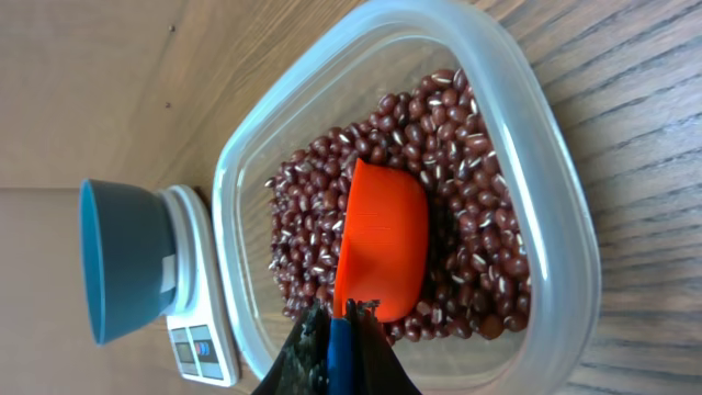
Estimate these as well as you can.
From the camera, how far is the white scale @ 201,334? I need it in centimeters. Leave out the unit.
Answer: 36
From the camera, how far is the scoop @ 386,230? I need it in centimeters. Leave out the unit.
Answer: 12
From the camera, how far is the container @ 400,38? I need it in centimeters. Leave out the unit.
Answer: 10
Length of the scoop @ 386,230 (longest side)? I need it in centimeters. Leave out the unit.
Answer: 5
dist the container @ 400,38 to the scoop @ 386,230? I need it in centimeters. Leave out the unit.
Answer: 6
